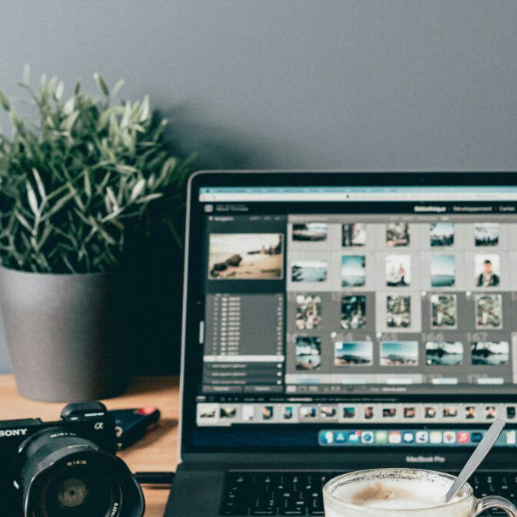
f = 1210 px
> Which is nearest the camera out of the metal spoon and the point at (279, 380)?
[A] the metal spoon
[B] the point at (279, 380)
A
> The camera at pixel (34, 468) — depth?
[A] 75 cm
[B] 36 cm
A
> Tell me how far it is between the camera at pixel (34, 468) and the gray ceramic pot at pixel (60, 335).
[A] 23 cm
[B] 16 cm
A
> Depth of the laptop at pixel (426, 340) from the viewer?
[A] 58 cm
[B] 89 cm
B
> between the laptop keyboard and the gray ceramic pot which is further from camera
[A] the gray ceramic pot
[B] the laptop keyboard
A
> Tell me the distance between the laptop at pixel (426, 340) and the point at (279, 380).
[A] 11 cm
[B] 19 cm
A
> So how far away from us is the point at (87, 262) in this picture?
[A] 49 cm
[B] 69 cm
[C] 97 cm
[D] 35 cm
C
